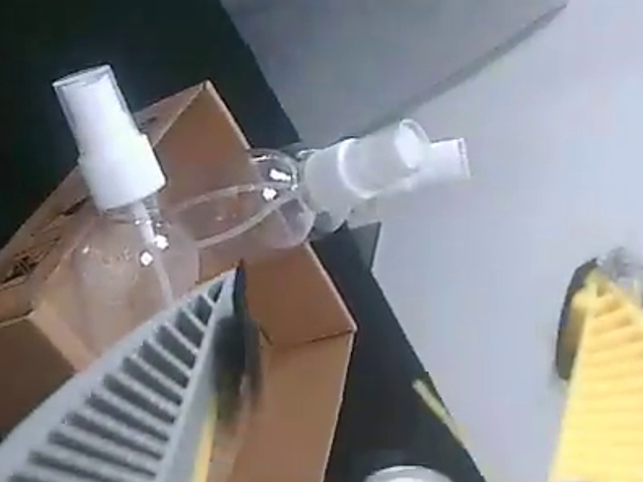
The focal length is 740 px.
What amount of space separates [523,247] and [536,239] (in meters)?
0.024

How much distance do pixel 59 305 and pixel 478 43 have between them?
1.856ft

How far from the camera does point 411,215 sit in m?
1.359

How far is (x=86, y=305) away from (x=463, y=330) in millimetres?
934

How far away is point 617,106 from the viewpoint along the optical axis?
4.065ft

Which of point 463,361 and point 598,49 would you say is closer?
point 463,361

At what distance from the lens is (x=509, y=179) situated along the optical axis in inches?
49.90

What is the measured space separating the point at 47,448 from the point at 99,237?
16.4cm

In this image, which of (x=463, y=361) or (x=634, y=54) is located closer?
(x=463, y=361)

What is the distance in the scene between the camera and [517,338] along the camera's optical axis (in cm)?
106.4

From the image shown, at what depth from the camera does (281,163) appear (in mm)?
274

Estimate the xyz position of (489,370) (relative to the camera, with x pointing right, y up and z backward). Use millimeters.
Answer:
(238, -183, -1062)

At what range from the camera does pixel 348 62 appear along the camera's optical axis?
72.9 cm

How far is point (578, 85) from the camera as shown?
132.5cm

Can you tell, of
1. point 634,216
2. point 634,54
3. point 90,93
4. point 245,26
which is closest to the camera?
point 90,93

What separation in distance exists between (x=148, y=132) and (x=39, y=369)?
0.393 feet

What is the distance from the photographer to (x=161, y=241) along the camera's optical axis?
24.9 centimetres

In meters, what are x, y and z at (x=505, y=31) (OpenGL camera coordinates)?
(0.179, 0.203, -0.702)

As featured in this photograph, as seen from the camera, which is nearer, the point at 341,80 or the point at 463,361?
the point at 341,80

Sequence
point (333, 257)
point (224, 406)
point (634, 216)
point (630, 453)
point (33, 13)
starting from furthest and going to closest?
point (634, 216), point (333, 257), point (33, 13), point (224, 406), point (630, 453)

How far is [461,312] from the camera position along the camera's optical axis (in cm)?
115.4

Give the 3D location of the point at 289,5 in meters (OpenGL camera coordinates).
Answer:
(-0.030, 0.223, -0.685)

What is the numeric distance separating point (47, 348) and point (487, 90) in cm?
135.6
